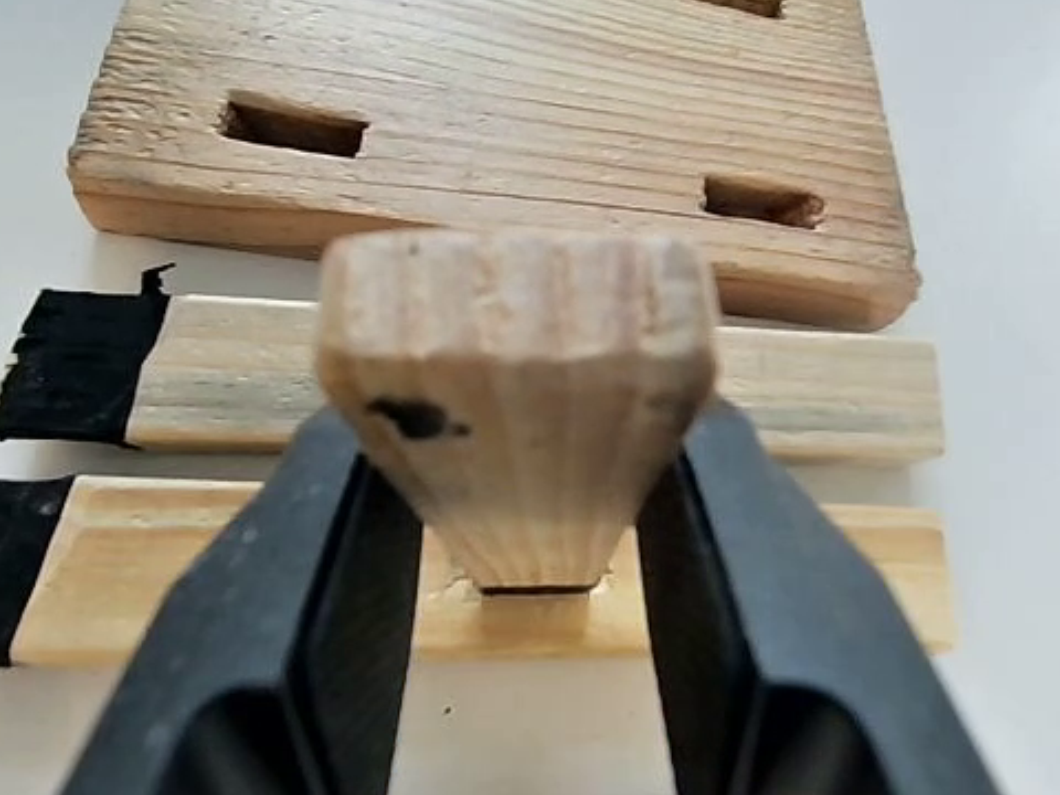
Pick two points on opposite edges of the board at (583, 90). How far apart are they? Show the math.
Actual size ≈ 20.5 cm
Edges: (116, 29), (887, 130)
Size in the image = √((887 − 116)² + (130 − 29)²) = 778 px
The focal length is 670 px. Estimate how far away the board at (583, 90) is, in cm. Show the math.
Depth = focal length × actual size / size in the image = 670 × 20.5 / 778 = 17.7 cm
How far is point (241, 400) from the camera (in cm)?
13.6
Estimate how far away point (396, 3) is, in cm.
17.7
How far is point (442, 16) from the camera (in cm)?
17.8
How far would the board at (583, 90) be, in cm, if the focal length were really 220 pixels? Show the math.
Depth = focal length × actual size / size in the image = 220 × 20.5 / 778 = 5.8 cm
